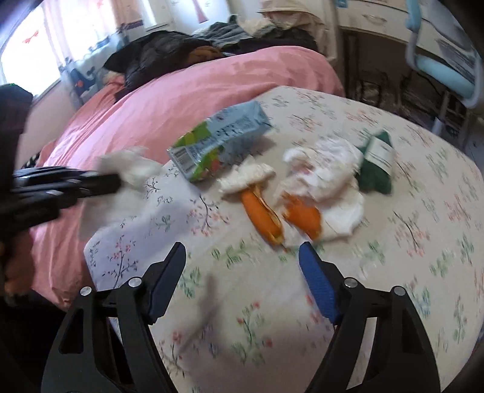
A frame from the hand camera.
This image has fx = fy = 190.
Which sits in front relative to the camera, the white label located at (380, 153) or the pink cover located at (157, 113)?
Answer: the white label
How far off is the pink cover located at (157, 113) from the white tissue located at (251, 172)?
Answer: 22.8 centimetres
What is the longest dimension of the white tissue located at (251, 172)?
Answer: 5.7 centimetres
